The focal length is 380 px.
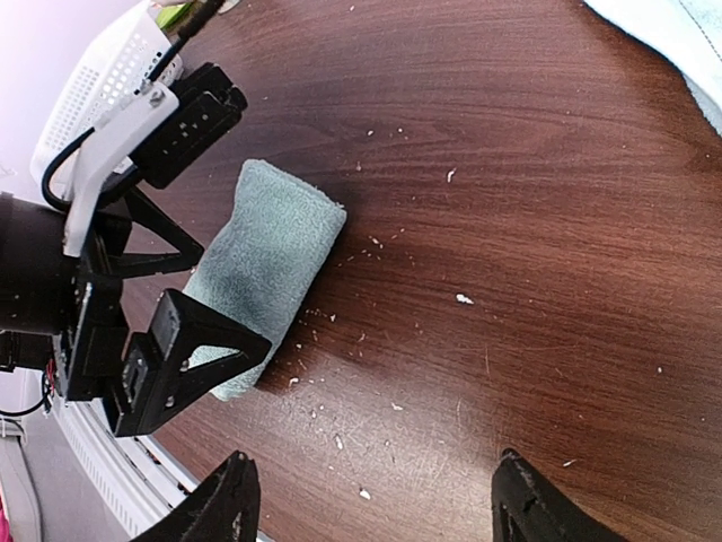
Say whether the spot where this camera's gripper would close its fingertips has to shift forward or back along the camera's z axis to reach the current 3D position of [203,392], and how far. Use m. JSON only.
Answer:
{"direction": "forward", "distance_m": 0.066}

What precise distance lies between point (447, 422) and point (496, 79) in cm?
19.4

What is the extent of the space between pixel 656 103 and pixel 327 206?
19.0 cm

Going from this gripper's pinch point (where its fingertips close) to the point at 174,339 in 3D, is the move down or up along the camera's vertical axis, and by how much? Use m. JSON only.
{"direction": "up", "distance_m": 0.030}

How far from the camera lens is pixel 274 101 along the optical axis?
0.299 metres

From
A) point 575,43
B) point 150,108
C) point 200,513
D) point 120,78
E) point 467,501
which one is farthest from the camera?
point 120,78

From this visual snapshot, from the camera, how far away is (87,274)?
0.110 meters

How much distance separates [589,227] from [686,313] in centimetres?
6.2

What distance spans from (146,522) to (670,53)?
0.514m

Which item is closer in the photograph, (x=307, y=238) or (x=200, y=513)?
(x=200, y=513)

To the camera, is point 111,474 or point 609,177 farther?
point 111,474

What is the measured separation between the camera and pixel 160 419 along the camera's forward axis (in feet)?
0.449

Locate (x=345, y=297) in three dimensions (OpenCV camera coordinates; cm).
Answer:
(-1.2, 1.6, 21.7)

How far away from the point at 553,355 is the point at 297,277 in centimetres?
13.8

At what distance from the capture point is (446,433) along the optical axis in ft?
0.562

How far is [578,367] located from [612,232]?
6.5 centimetres

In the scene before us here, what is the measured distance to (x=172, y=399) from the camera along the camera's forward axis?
0.140 metres

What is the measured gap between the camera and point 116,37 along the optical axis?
0.441m

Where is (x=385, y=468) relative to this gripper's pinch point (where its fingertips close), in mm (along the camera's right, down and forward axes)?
(8, 49, 89)

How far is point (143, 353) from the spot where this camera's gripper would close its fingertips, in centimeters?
9.0

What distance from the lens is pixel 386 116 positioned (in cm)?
23.5

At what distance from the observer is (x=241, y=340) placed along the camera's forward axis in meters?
0.163

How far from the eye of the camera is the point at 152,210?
201 millimetres

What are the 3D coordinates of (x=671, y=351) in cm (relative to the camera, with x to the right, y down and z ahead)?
(13.4, 3.6, 12.8)

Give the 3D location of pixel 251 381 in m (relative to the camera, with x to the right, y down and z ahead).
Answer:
(-0.069, 0.067, 0.214)

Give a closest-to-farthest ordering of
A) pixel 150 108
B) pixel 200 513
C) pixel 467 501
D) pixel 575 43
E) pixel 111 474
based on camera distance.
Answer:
pixel 200 513
pixel 150 108
pixel 467 501
pixel 575 43
pixel 111 474

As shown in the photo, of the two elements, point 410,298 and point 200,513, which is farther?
point 410,298
